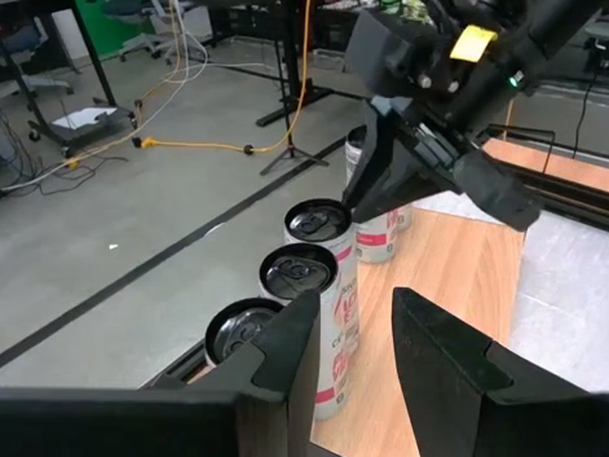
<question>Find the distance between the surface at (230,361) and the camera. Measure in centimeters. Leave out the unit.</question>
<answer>7</answer>
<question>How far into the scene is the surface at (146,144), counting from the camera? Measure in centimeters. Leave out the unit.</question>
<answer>286</answer>
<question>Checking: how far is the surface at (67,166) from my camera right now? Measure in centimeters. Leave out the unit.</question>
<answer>272</answer>
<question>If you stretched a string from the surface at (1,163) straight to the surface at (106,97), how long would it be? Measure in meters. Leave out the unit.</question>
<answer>1.02</answer>
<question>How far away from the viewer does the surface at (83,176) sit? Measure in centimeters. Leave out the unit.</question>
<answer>260</answer>
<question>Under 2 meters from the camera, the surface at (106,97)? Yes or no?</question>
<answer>no</answer>
